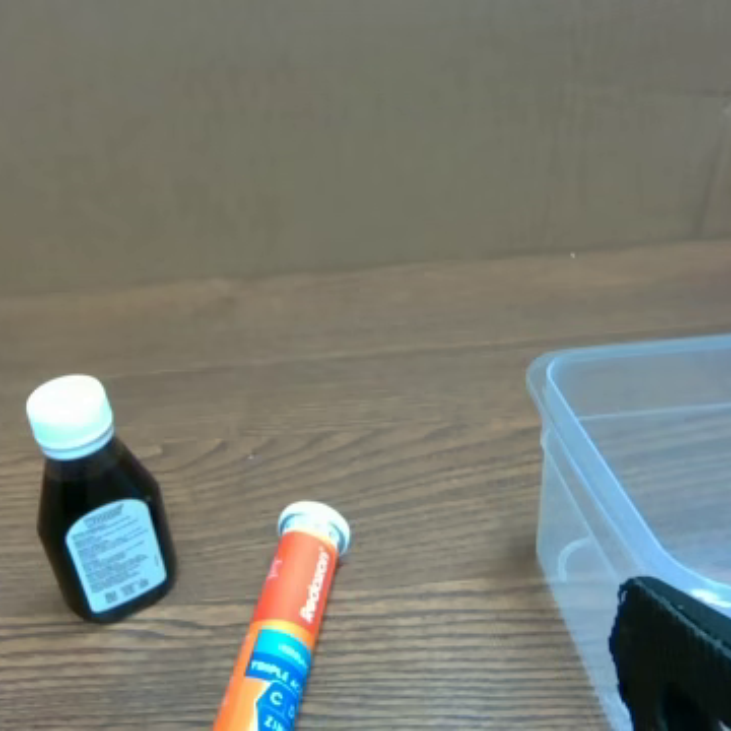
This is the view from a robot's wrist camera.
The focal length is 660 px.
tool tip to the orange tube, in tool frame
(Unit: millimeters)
left 7 mm, then down 130 mm, then forward 97 mm
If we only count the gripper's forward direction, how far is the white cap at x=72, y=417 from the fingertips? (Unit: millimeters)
around 147 mm
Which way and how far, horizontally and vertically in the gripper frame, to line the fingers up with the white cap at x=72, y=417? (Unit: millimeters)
left 85 mm, then down 55 mm
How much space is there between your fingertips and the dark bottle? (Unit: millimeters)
around 190 mm
